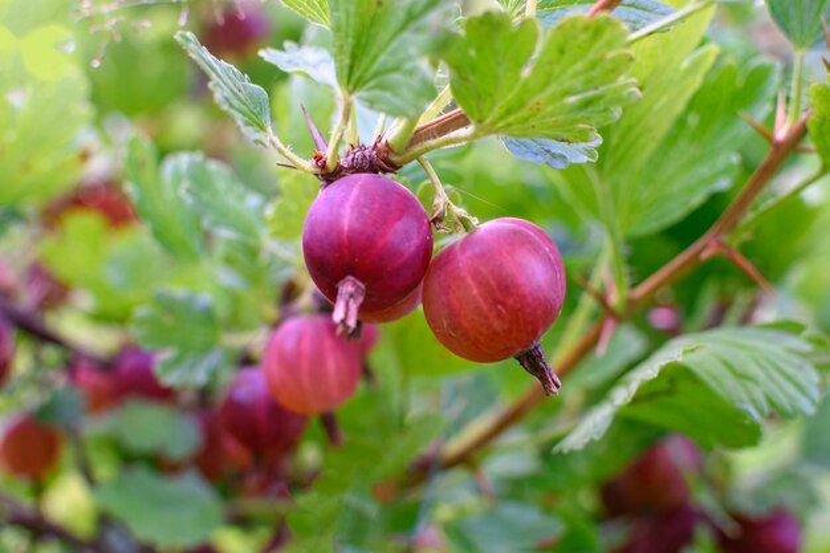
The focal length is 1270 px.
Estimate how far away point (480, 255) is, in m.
0.16
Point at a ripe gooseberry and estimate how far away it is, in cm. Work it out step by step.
Pixel: (497, 295)
Edge pixels: (488, 222), (546, 393)
Apparent size = √((546 - 488)² + (393 - 222)²) = 181 px
True size ≈ 2.3 cm
Depth = focal length · true size / apparent size = 1270 · 2.3 / 181 = 16.1 cm
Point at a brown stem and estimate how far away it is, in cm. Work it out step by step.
Pixel: (634, 303)
Edge pixels: (407, 482), (809, 116)
Apparent size = √((809 - 407)² + (482 - 116)²) = 544 px
True size ≈ 9.5 cm
Depth = focal length · true size / apparent size = 1270 · 9.5 / 544 = 22.2 cm
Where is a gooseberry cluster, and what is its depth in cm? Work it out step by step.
Pixel: (448, 285)
Edge pixels: (302, 235), (557, 312)
Apparent size = √((557 - 302)² + (312 - 235)²) = 266 px
True size ≈ 3.4 cm
Depth = focal length · true size / apparent size = 1270 · 3.4 / 266 = 16.2 cm
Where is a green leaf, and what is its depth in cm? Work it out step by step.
Pixel: (711, 387)
Edge pixels: (557, 446), (812, 366)
Apparent size = √((812 - 557)² + (446 - 366)²) = 267 px
True size ≈ 4.3 cm
Depth = focal length · true size / apparent size = 1270 · 4.3 / 267 = 20.5 cm
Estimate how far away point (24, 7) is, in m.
0.26
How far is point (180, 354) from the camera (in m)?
0.25
